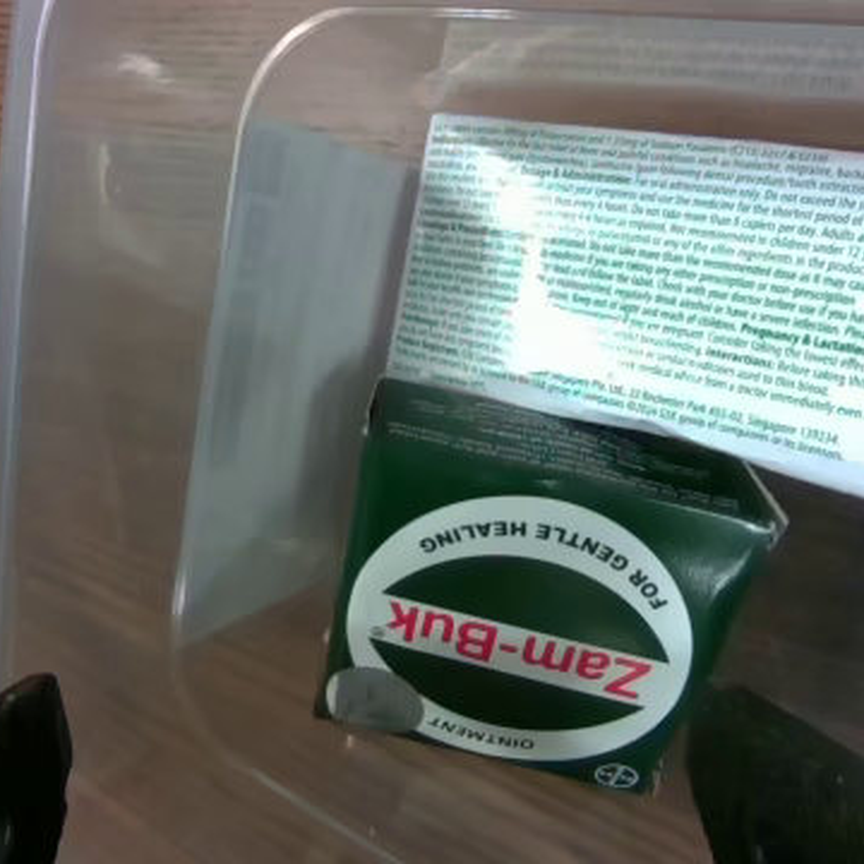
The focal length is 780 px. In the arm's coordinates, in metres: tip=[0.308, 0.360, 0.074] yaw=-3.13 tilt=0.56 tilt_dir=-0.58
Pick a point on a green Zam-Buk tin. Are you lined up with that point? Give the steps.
Green Zam-Buk tin: at (562, 538)
Spot straight below the gripper: (580, 546)
Gap right in the picture: about 0.010 m (measured parallel to the ground, though from here the point appears left of the landing spot)
Gap up in the picture: about 0.016 m
Picture right, in the arm's axes = (cos(yaw), sin(yaw)) = (cos(-3.13), sin(-3.13)) = (-1.000, -0.012)
Picture up, in the arm's axes = (-sin(yaw), cos(yaw)) = (0.012, -1.000)
Move = gap right * picture right + gap up * picture up = 0.010 * (-1.000, -0.012) + 0.016 * (0.012, -1.000) = (-0.010, -0.016) m
New position = tip + move = (0.308, 0.360) + (-0.010, -0.016) = (0.298, 0.344) m
Length of the move = sqrt((-0.010)^2 + (-0.016)^2) = 0.019 m
Lined up (within 0.02 m)? 0.019 < 0.02, so yes
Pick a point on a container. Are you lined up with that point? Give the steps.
Container: at (195, 279)
Spot straight below the gripper: (580, 546)
Gap right in the picture: about -0.107 m
Gap up in the picture: about 0.059 m
Picture right, in the arm's axes = (cos(yaw), sin(yaw)) = (cos(-3.13), sin(-3.13)) = (-1.000, -0.012)
Picture up, in the arm's axes = (-sin(yaw), cos(yaw)) = (0.012, -1.000)
Move = gap right * picture right + gap up * picture up = -0.107 * (-1.000, -0.012) + 0.059 * (0.012, -1.000) = (0.108, -0.058) m
New position = tip + move = (0.308, 0.360) + (0.108, -0.058) = (0.416, 0.302) m
Length of the move = sqrt(0.108^2 + (-0.058)^2) = 0.123 m
Lined up (within 0.02 m)? 0.123 >= 0.02, so no
